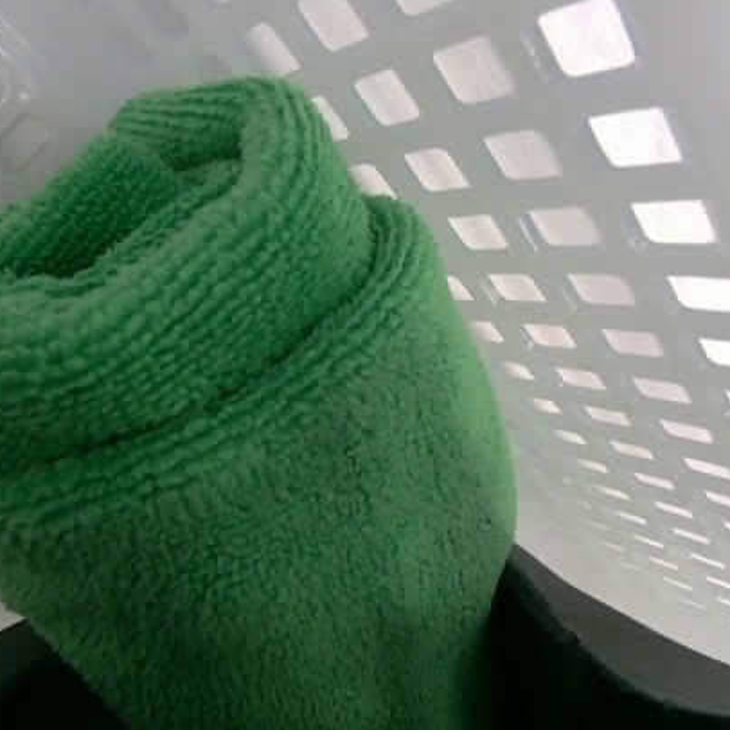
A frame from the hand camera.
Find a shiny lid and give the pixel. The camera can't see the shiny lid from here.
Report the depth value at the green towel located at [238, 489]. Measure in cm. Answer in a sentence. Its depth is about 6.4 cm.
